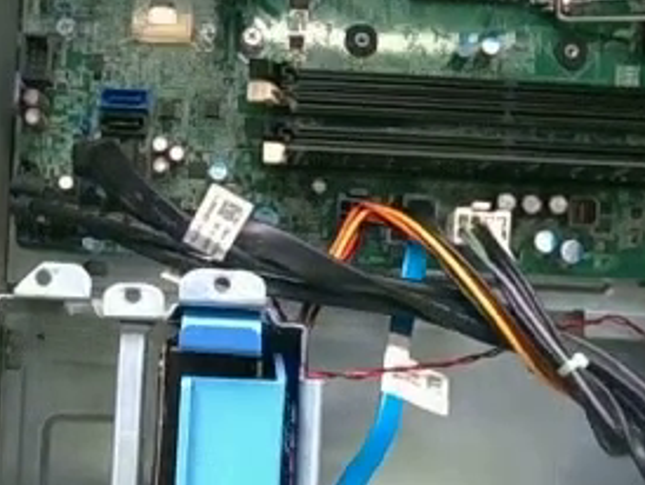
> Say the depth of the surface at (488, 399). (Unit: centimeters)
Estimated at 35.2cm.
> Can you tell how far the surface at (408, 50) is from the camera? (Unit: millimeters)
340mm, roughly.
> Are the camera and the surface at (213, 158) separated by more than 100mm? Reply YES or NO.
YES
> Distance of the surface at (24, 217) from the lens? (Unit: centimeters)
Roughly 31.0cm from the viewpoint.
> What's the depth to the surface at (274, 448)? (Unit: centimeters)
18.7cm.
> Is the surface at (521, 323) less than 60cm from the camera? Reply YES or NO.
YES
